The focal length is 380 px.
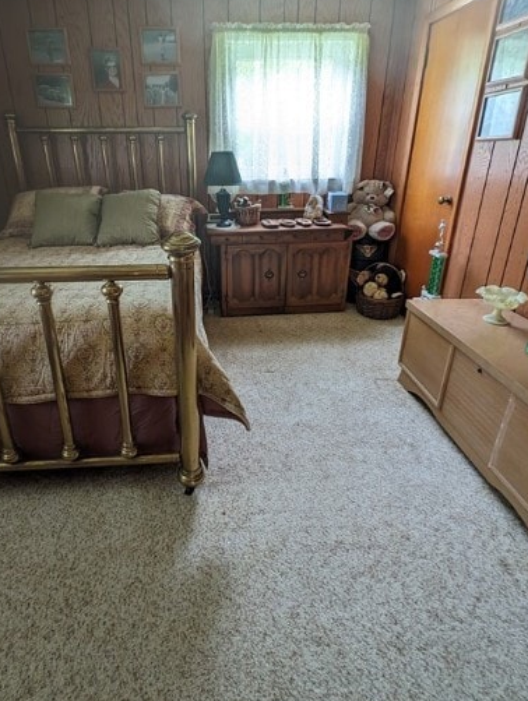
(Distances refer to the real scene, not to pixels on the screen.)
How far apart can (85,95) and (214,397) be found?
2.65 meters

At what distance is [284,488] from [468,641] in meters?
0.67

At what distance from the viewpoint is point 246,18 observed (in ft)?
8.22

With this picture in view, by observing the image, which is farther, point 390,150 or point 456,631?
point 390,150

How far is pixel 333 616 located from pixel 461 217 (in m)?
2.21

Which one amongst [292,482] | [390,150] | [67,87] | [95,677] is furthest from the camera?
[390,150]

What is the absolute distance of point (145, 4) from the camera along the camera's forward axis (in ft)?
7.75

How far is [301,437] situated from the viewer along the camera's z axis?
191 centimetres

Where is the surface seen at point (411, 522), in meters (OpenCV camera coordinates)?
(0.52, 0.59, 1.57)

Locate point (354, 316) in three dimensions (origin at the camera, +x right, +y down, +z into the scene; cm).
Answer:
(69, -32, 311)

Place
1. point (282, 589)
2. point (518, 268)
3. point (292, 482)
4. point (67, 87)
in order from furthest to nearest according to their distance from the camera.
point (67, 87)
point (518, 268)
point (292, 482)
point (282, 589)

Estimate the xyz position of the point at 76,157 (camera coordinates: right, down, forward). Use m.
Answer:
(-1.50, -1.56, 2.71)

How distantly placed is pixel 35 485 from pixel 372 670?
129cm

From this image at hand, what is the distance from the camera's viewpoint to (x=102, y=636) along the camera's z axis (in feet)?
3.85

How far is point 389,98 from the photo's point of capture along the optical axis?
289 cm

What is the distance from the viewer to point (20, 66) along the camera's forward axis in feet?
7.88

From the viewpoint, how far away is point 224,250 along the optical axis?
9.02 ft

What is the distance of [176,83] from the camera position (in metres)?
2.61

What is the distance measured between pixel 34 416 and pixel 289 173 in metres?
2.57

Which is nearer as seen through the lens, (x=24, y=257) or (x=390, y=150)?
(x=24, y=257)

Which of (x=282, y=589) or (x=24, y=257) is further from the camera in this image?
(x=24, y=257)

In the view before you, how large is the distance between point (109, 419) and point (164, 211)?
65.0 inches

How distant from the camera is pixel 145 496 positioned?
5.14 ft
